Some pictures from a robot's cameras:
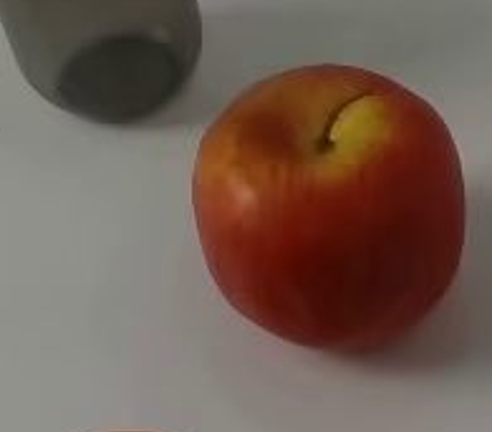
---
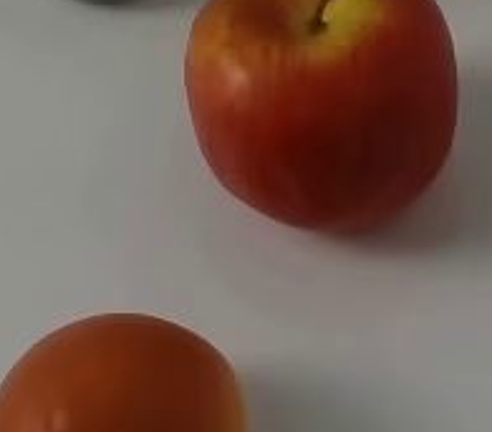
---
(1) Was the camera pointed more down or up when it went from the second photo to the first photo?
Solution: Up
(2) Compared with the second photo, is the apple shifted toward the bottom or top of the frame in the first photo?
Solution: Bottom
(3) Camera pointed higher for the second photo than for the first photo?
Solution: No
